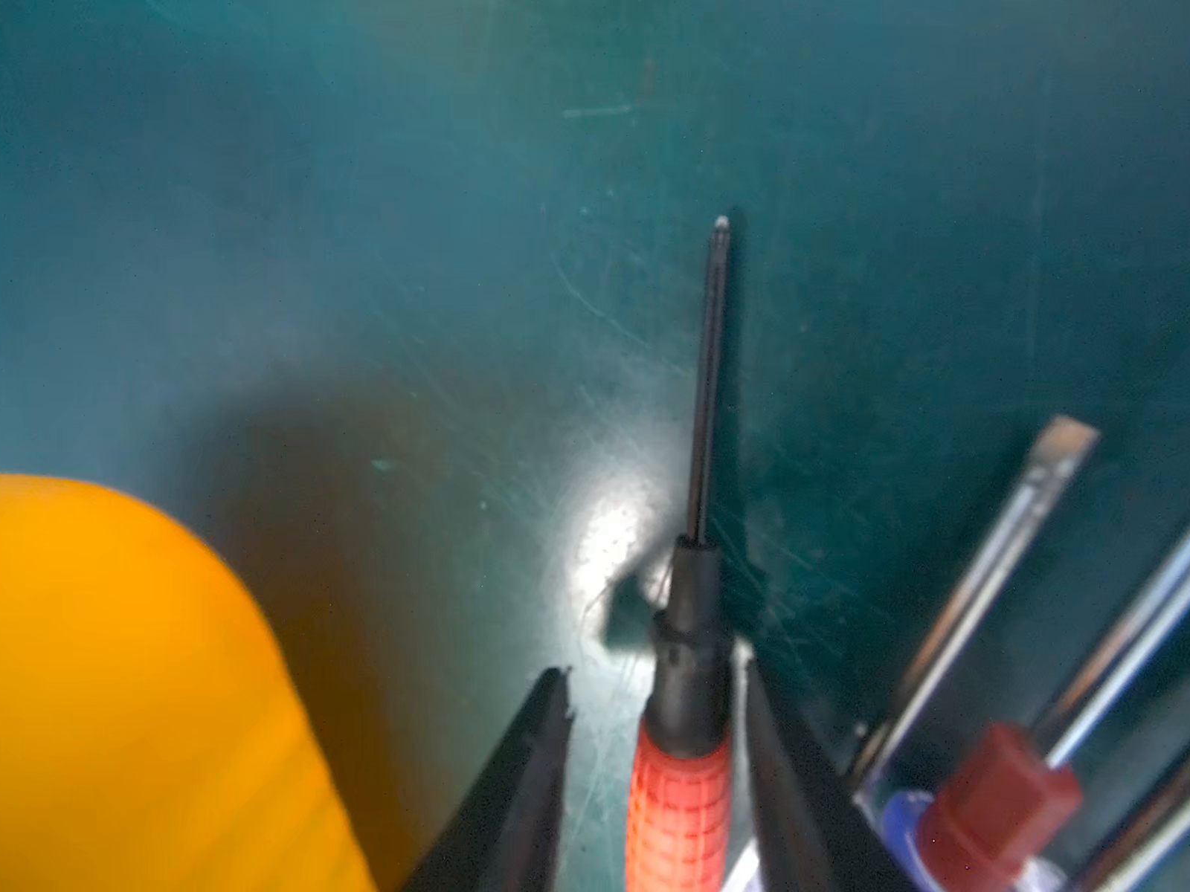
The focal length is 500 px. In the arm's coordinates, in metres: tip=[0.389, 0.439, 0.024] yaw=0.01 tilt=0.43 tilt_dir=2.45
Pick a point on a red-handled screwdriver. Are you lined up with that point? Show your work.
Red-handled screwdriver: pixel (678, 788)
Spot straight below the gripper: (644, 717)
Error right in the picture ≈ 0.009 m
Error up in the picture ≈ -0.005 m
Picture right, in the arm's axes = (cos(yaw), sin(yaw)) = (cos(0.01), sin(0.01)) = (1.000, 0.010)
Picture up, in the arm's axes = (-sin(yaw), cos(yaw)) = (-0.010, 1.000)
Move = error right · picture right + error up · picture up = 0.009 · (1.000, 0.010) + (-0.005) · (-0.010, 1.000) = (0.009, -0.005) m
New position = tip + move = (0.389, 0.439) + (0.009, -0.005) = (0.398, 0.434) m
Length of the move = √(0.009² + (-0.005)²) = 0.010 m
Lined up (within 0.02 m)? 0.010 < 0.02, so yes
